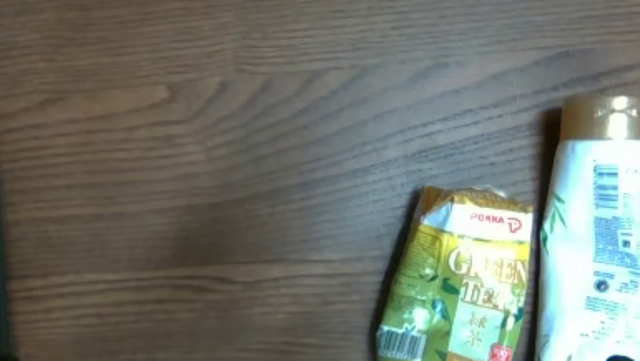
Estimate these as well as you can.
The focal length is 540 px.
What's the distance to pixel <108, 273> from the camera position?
13.9 inches.
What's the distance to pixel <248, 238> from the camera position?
14.0 inches.
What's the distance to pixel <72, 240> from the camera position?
14.0 inches.
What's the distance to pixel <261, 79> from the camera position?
14.3 inches.
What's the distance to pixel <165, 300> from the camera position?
13.9 inches.
